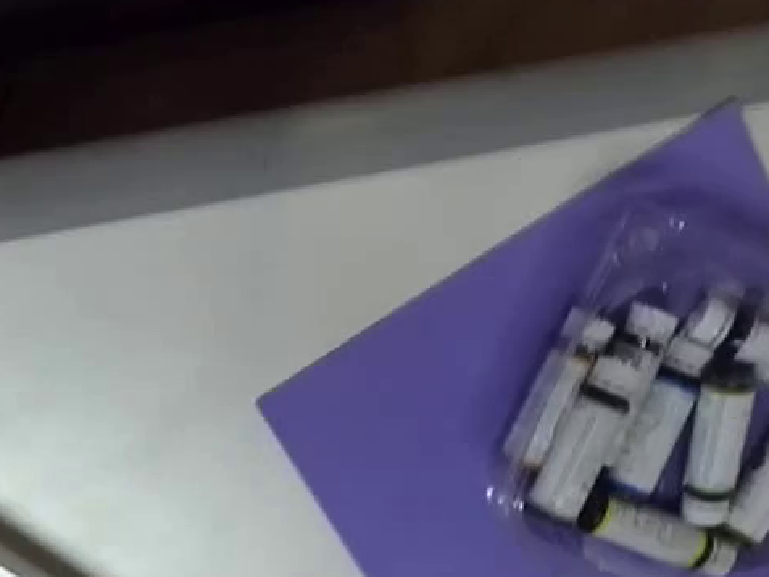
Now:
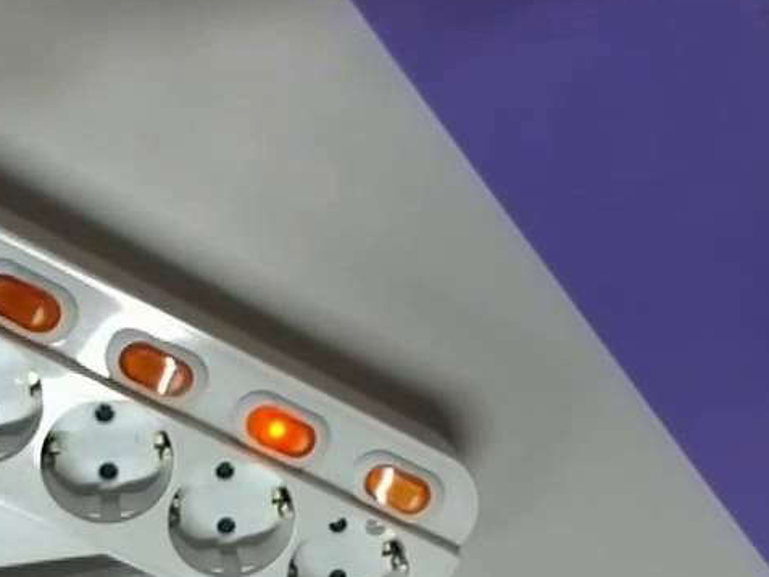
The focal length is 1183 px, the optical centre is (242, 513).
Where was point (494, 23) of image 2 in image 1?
[409, 536]
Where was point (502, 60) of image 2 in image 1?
[411, 556]
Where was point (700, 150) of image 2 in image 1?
out of view
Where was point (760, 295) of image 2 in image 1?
out of view
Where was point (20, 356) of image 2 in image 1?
out of view
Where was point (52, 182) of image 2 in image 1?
out of view
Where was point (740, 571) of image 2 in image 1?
out of view
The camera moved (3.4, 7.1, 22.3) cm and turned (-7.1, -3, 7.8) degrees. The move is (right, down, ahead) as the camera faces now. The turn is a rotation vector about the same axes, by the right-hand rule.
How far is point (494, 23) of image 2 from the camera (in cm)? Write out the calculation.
Same point in image 1: (409, 536)
Lens distortion: small
Without the rotation = (409, 536) rotated by (7.1, 3, -7.8) degrees = (465, 361)
Disparity in y = 361 − 23 = 338 px
Pixels from centre = 361 − 513 = -152 px
Depth = (focal length × move down − pixels from centre × move ahead) / disparity = (1183 × 7.1 − (-152) × 22.3) / 338 = (8399.3 − (-3389.6)) / 338 = 11788.9 / 338 = 34.9 cm
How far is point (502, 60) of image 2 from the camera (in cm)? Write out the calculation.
Same point in image 1: (411, 556)
Lens distortion: small
Without the rotation = (411, 556) rotated by (7.1, 3, -7.8) degrees = (470, 381)
Disparity in y = 381 − 60 = 321 px
Pixels from centre = 381 − 513 = -132 px
Depth = (focal length × move down − pixels from centre × move ahead) / disparity = (1183 × 7.1 − (-132) × 22.3) / 321 = (8399.3 − (-2943.6)) / 321 = 11342.9 / 321 = 35.3 cm
